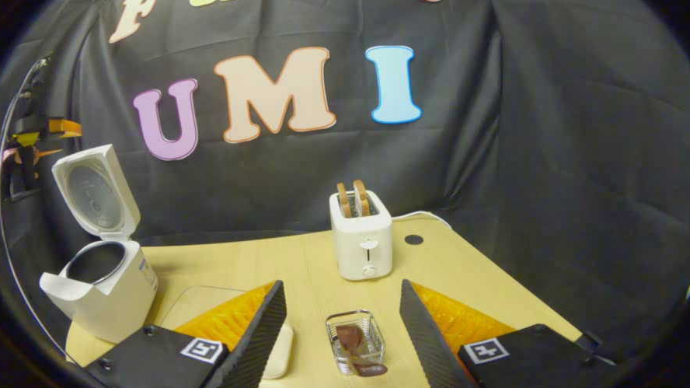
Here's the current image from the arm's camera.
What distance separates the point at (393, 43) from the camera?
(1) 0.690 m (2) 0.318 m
1
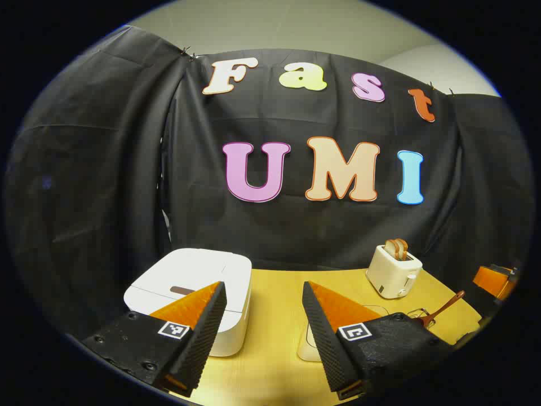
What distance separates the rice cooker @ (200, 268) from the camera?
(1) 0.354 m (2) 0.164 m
1
